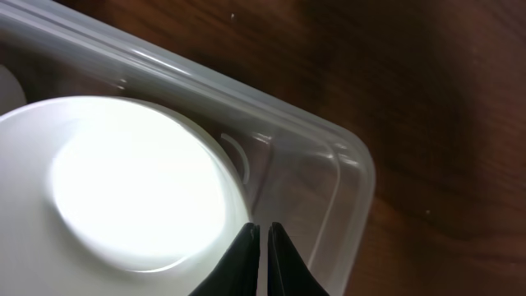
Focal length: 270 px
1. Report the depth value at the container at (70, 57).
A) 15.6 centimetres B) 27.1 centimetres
A
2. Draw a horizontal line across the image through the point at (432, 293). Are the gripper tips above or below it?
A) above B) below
A
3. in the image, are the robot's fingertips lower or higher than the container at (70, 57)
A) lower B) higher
A
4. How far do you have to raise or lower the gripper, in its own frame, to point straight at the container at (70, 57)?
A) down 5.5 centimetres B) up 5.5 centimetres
B
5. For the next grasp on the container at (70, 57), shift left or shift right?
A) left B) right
A
